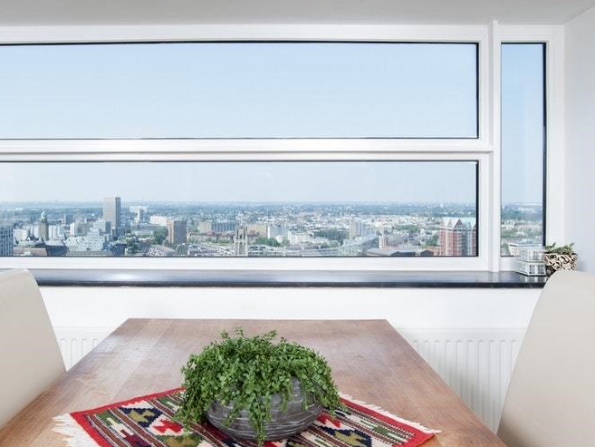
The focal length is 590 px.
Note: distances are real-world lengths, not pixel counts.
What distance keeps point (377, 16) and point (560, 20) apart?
855 mm

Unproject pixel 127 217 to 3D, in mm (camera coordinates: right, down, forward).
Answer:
(-839, -31, 2824)

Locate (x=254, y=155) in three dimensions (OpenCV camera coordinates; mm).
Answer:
(-206, -326, 2797)

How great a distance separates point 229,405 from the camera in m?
0.99

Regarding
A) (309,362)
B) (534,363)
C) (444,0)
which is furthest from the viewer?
(444,0)

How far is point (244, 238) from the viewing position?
9.35 ft

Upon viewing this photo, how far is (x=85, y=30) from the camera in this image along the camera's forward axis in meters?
2.72

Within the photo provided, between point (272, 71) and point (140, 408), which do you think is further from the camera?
point (272, 71)

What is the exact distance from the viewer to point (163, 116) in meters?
2.80

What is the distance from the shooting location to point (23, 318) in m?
1.39

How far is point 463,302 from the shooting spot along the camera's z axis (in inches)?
99.4

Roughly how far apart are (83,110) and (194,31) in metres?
0.66

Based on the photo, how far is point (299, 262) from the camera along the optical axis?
9.26 ft

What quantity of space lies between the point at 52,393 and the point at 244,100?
1.89 meters

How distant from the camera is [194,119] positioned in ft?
9.20

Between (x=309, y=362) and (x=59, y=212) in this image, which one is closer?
(x=309, y=362)

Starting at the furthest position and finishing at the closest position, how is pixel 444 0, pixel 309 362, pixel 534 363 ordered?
pixel 444 0
pixel 534 363
pixel 309 362

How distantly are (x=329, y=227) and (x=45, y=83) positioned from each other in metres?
1.55

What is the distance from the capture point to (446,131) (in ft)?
9.43

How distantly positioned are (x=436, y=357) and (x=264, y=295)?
765mm

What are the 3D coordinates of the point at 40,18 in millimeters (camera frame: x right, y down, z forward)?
(-1184, -943, 2599)

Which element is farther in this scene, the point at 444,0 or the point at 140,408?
the point at 444,0

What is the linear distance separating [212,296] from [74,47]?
1.41 meters
